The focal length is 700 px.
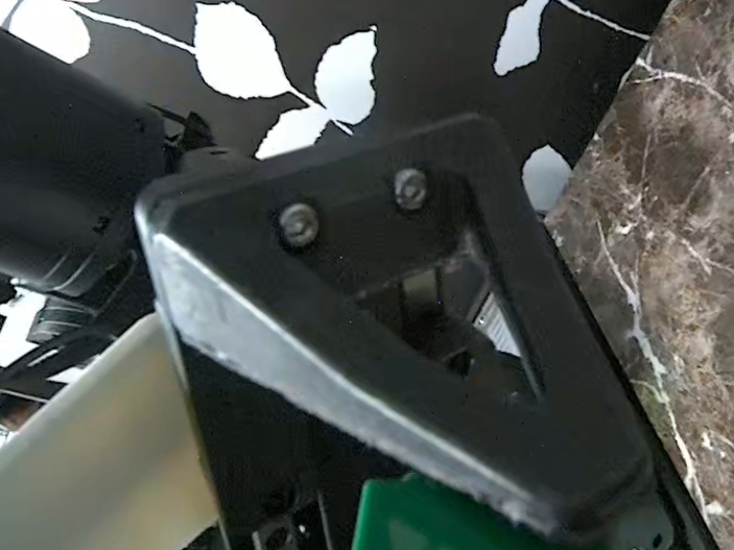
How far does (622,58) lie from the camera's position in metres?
0.706

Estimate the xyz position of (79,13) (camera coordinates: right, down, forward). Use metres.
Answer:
(-0.253, -0.224, 0.663)

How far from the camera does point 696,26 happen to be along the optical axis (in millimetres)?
587

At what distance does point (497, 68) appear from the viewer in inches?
28.06

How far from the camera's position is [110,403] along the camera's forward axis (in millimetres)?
153

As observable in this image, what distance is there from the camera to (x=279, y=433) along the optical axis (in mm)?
149

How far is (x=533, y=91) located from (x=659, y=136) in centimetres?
16.7

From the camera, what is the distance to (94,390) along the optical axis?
153 mm

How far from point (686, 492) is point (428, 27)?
0.457 meters

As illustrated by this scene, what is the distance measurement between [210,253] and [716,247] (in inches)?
19.08

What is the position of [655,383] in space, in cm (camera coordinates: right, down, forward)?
(22.8, 7.9, 53.3)

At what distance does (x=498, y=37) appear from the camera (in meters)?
0.695

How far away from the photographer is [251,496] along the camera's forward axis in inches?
5.97

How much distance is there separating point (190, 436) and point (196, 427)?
1.6 centimetres

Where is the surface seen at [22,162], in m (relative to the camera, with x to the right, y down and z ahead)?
(-0.082, -0.027, 0.185)

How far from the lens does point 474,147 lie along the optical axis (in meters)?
0.131
